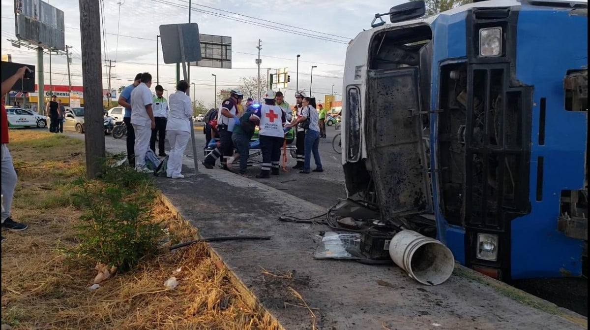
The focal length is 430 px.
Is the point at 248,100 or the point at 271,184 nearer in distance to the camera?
the point at 271,184

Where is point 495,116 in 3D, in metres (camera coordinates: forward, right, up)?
(3.02, 1.40, 0.34)

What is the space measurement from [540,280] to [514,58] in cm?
183

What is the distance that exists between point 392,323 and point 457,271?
1014 millimetres

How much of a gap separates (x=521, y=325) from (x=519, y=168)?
40.4 inches

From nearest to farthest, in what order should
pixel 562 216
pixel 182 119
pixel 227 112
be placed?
pixel 562 216 < pixel 182 119 < pixel 227 112

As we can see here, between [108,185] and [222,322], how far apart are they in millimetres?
3261

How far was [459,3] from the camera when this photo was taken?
1553 centimetres

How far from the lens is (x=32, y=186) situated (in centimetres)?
643

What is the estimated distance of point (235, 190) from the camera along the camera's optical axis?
20.4ft

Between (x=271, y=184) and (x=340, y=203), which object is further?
(x=271, y=184)

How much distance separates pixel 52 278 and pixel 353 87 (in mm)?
3011

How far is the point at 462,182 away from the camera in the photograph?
3.19 m

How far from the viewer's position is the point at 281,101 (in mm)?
10719

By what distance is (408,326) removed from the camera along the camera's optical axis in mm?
2330

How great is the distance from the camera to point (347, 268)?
321cm

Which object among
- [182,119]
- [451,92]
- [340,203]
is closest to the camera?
[451,92]

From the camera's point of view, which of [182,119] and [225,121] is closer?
[182,119]

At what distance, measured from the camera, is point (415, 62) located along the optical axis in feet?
15.9

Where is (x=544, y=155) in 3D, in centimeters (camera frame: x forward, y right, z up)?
(283, 163, 6)

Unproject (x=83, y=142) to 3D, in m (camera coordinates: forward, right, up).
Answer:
(13.99, -6.86, 0.74)

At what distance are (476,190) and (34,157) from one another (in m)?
10.1

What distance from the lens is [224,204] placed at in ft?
17.1
